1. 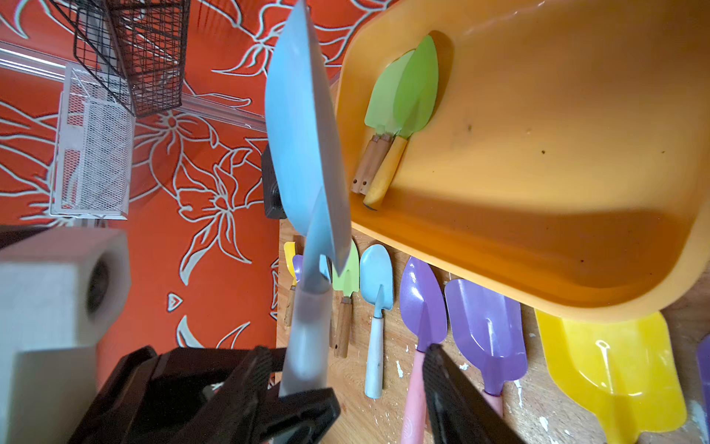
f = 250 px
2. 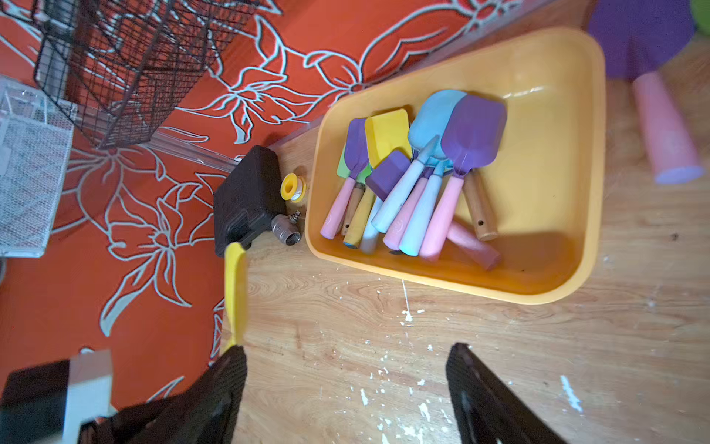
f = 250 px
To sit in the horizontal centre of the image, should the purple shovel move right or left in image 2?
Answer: Left
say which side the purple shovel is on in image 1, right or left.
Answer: Right
